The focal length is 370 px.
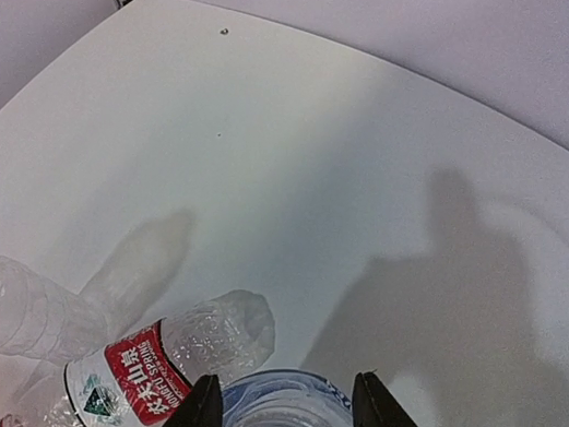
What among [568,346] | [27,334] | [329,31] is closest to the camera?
[27,334]

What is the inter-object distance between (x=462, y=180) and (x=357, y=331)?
0.181 meters

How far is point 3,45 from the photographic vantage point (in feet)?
1.443

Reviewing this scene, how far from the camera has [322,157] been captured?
35.9 cm

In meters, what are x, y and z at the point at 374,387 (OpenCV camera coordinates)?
(0.022, 0.043, 0.083)

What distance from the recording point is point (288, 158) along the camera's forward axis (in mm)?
360

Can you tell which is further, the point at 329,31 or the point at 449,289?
the point at 329,31

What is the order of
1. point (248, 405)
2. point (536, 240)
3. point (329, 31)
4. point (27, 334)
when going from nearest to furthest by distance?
point (248, 405) < point (27, 334) < point (536, 240) < point (329, 31)

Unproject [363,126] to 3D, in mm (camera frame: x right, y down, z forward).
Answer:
(82, -91, 376)

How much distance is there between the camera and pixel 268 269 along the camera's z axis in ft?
1.008

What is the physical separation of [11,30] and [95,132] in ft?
0.981

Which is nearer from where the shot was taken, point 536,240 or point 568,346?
point 568,346

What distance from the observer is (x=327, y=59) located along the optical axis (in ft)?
1.410

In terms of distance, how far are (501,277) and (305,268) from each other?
0.579 ft

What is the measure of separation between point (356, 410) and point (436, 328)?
0.704ft

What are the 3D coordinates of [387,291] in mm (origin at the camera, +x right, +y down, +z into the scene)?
(84, 64, 292)

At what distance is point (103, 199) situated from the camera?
0.348 meters

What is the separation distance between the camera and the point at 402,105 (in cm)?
38.8

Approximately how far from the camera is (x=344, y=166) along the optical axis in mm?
352

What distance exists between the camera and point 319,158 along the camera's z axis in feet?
1.174

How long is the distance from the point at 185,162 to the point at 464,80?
33.1 centimetres

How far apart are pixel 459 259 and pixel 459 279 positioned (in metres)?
0.018

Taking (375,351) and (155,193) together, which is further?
(155,193)
